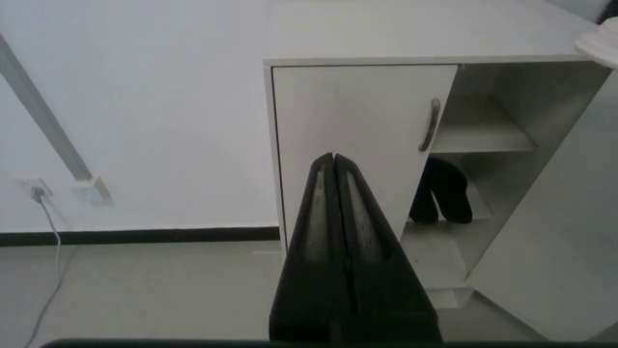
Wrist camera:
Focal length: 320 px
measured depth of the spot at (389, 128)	46 cm
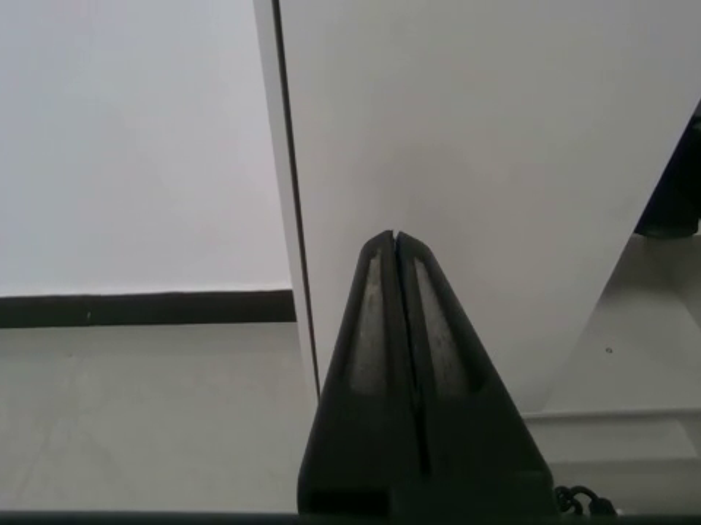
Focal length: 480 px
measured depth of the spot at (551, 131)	27 cm
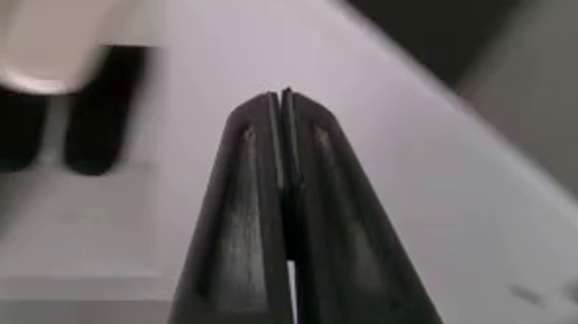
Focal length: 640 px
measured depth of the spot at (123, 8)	52 cm
